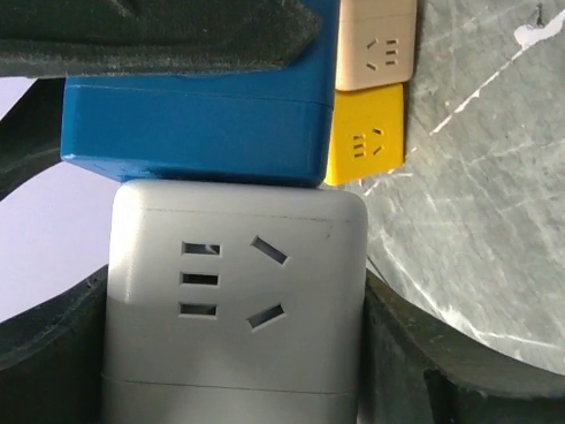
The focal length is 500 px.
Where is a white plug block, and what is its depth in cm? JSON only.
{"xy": [238, 257], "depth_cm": 10.5}
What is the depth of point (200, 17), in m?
0.098
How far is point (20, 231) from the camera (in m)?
0.703
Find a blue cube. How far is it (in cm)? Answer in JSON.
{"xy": [229, 127], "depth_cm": 10.5}
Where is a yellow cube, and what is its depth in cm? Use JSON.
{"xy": [367, 110], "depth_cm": 32.4}
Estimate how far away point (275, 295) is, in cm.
10.4
